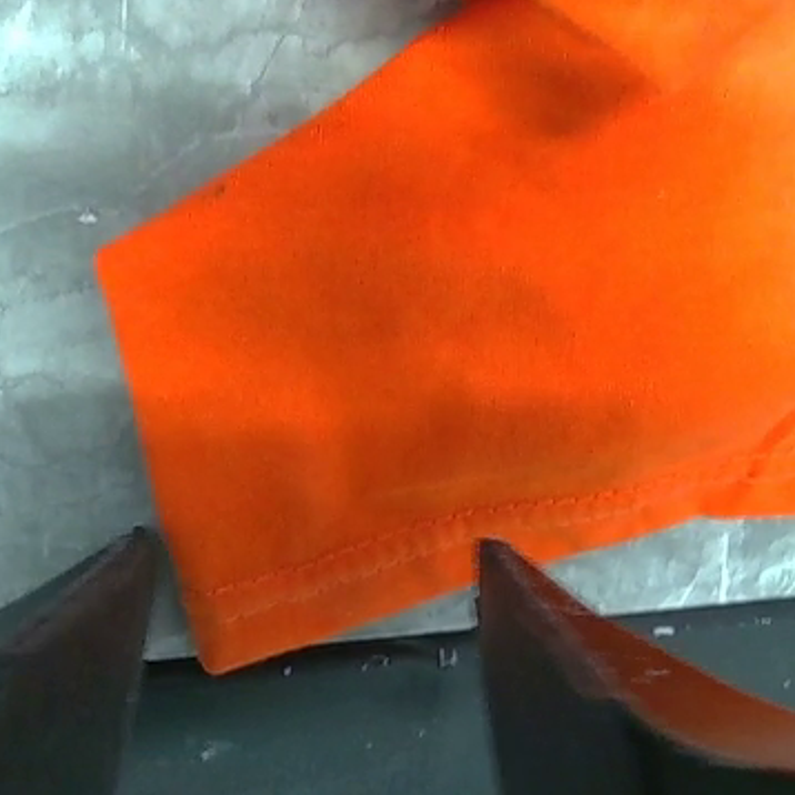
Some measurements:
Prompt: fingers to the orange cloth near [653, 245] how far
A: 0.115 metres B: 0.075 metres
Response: B: 0.075 metres

